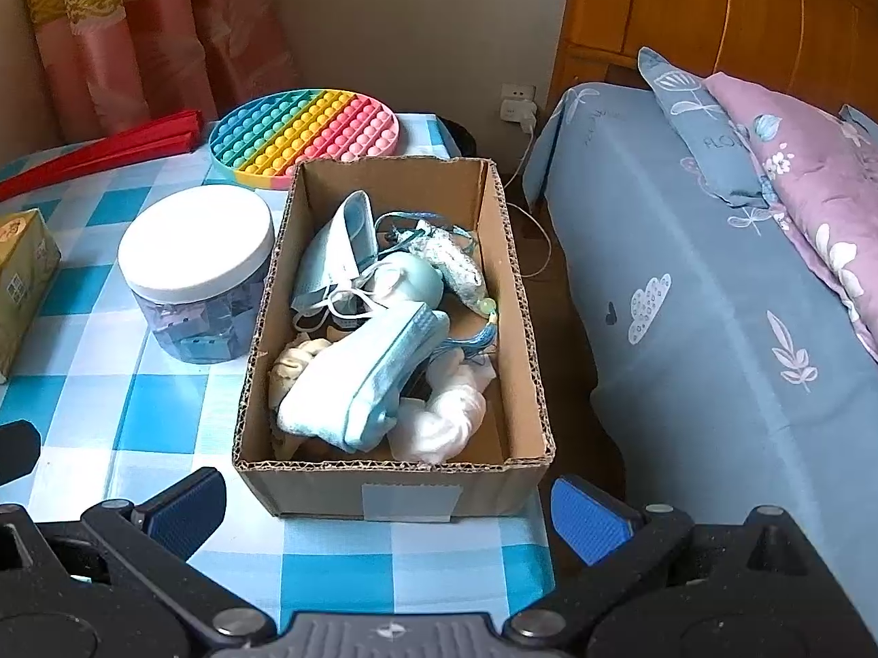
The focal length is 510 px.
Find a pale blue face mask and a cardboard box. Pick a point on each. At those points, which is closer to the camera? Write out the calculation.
Pale blue face mask: at (367, 381), depth ≈ 21.6 cm
Cardboard box: at (516, 327), depth ≈ 25.4 cm
Depths: 21.6 < 25.4
Closer to the camera: pale blue face mask
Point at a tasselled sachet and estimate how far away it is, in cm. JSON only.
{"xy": [455, 262], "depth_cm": 29.8}
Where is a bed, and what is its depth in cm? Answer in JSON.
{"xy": [713, 313], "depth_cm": 53.2}
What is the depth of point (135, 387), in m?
0.300
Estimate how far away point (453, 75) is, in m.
1.097
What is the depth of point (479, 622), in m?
0.058
